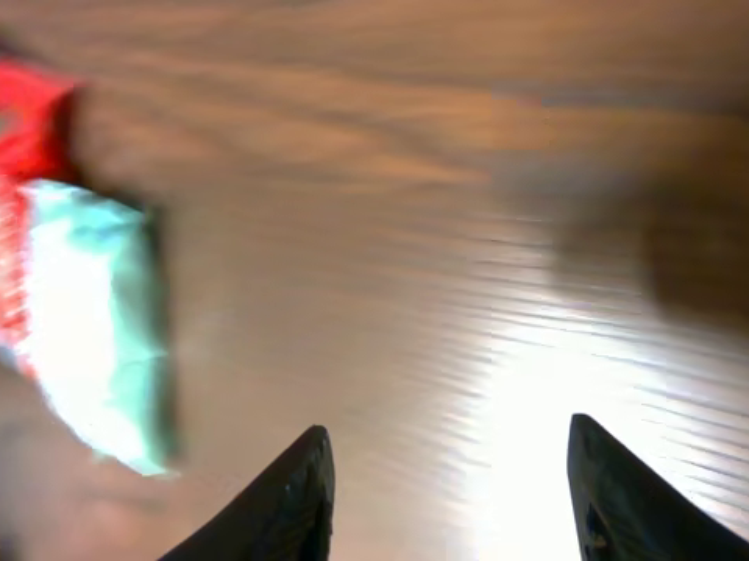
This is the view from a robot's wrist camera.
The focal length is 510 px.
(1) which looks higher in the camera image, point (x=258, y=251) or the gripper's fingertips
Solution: Point (x=258, y=251).
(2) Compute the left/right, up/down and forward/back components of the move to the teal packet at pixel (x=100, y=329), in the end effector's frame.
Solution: Left by 14.0cm, then down by 3.4cm, then forward by 10.7cm.
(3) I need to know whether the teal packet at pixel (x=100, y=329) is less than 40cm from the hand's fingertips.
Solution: Yes.
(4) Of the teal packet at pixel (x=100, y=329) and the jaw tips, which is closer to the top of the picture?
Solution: The teal packet at pixel (x=100, y=329).
